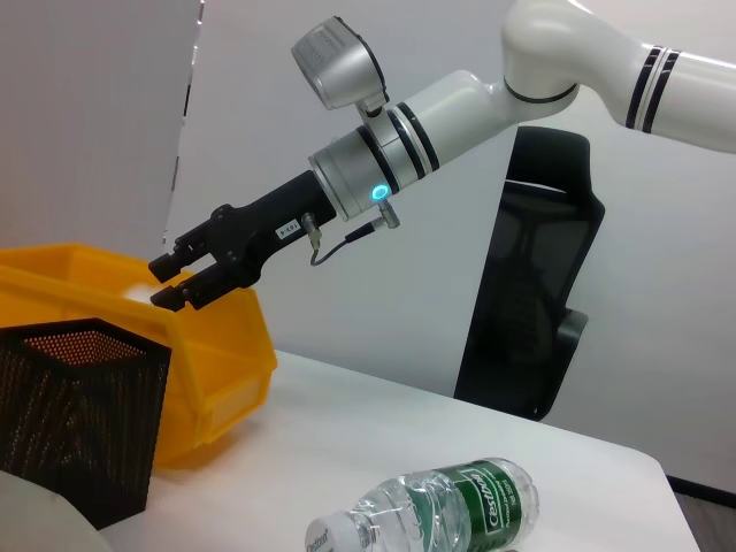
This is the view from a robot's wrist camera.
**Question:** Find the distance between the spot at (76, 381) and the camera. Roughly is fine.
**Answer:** ~38 centimeters

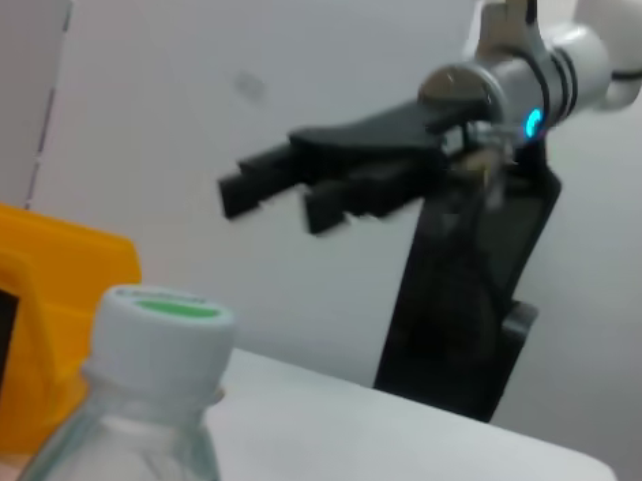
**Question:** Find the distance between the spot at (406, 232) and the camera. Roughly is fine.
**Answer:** ~85 centimeters

